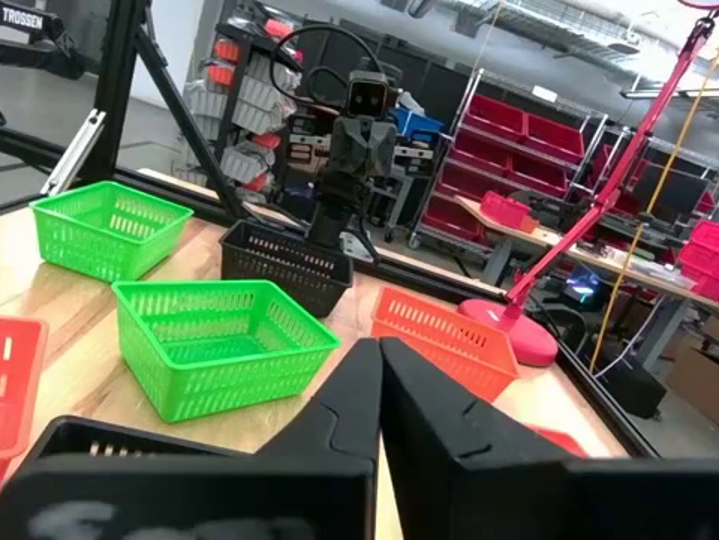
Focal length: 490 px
Input: How far is the spot at (429, 35) beyond the spot at (89, 353) as seen from the camera? Roughly is fine.
Output: 388 cm
Input: i need the depth for the spot at (285, 363)
Roughly is fine.
Output: 35 cm
Input: How much deeper does the spot at (477, 257) sit in the image than the spot at (667, 399)? Roughly is fine.
Output: 139 cm
Input: Checking: how far is the spot at (39, 255) from my camera right now? Roughly is fine.
Output: 46 cm
